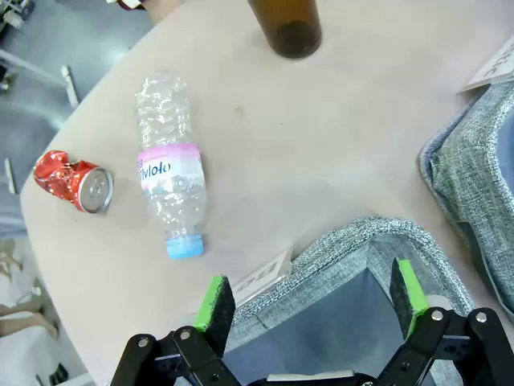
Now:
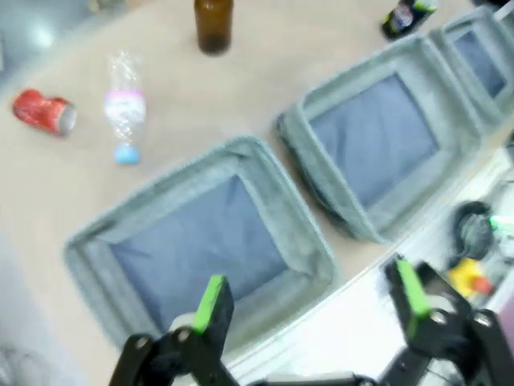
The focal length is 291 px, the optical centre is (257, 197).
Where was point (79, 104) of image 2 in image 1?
[113, 163]
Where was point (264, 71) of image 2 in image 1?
[386, 72]
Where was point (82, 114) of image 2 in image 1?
[119, 178]
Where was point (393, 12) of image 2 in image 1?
out of view
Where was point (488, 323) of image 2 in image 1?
on the gripper
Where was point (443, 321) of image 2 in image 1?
on the gripper
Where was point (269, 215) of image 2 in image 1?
hidden
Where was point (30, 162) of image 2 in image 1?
[69, 245]
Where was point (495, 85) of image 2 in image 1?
out of view
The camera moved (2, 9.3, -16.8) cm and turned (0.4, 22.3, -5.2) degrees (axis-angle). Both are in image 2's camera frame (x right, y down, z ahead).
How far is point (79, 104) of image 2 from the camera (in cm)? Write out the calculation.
Match in image 1: (113, 163)
Lens distortion: too large to triangulate
Depth by eye ≈ 39.2 cm
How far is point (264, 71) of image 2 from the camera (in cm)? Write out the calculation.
Match in image 1: (386, 72)
Lens distortion: too large to triangulate
Depth by eye ≈ 43.2 cm
